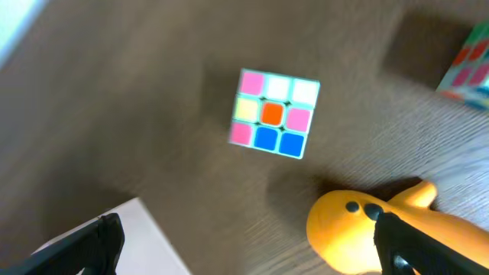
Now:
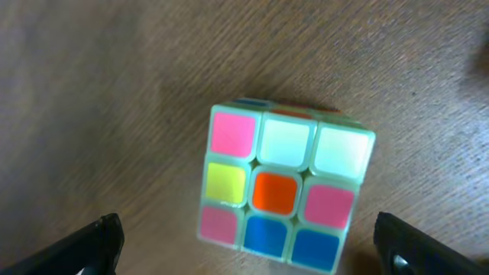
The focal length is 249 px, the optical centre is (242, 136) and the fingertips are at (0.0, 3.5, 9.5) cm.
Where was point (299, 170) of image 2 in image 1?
[284, 102]
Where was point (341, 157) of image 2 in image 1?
[304, 94]
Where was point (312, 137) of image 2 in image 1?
[291, 85]
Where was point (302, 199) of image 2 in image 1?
[285, 116]
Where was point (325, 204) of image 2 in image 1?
[297, 118]
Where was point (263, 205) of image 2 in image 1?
[266, 121]
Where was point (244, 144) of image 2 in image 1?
[257, 88]
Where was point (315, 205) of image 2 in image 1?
[292, 119]
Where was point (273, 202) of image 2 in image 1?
[271, 119]
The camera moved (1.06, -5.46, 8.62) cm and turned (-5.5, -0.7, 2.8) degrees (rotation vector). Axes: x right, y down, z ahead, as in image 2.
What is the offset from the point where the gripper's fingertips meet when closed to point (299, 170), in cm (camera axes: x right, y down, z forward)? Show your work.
Match in image 1: (284, 102)
Lens distortion: small
Without the rotation = (284, 102) rotated by (5.5, 0.7, -2.8) degrees = (286, 75)
Disparity in y = 75 - 170 = -95 px
Pixels from centre = 75 - 136 = -61 px
Depth = (focal length * move down - pixels from centre * move ahead) / disparity = (249 * (-5.46) - (-61) * 8.62) / (-95) = (-1359.54 - (-525.82)) / (-95) = -833.72 / (-95) = 8.8 cm
Right of the camera = (x - centre x) * depth / focal length = (299 - 242) * 8.8 / 249 = 2.0 cm
Down from the camera = (y - centre y) * depth / focal length = (170 - 136) * 8.8 / 249 = 1.2 cm
From the fingertips = (right, down, depth) - fingertips = (2.0, 1.2, 8.8) - (0.0, 3.5, 9.5) = (2.0, -2.3, -0.7) cm
Between the fingers? no
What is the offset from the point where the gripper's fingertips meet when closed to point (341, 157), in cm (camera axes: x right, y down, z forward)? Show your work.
Match in image 1: (304, 94)
Lens distortion: small
Without the rotation = (304, 94) rotated by (5.5, 0.7, -2.8) degrees = (306, 66)
Disparity in y = 66 - 157 = -91 px
Pixels from centre = 66 - 136 = -70 px
Depth = (focal length * move down - pixels from centre * move ahead) / disparity = (249 * (-5.46) - (-70) * 8.62) / (-91) = (-1359.54 - (-603.4)) / (-91) = -756.14 / (-91) = 8.3 cm
Right of the camera = (x - centre x) * depth / focal length = (341 - 242) * 8.3 / 249 = 3.3 cm
Down from the camera = (y - centre y) * depth / focal length = (157 - 136) * 8.3 / 249 = 0.7 cm
From the fingertips = (right, down, depth) - fingertips = (3.3, 0.7, 8.3) - (0.0, 3.5, 9.5) = (3.3, -2.8, -1.2) cm
Between the fingers? no
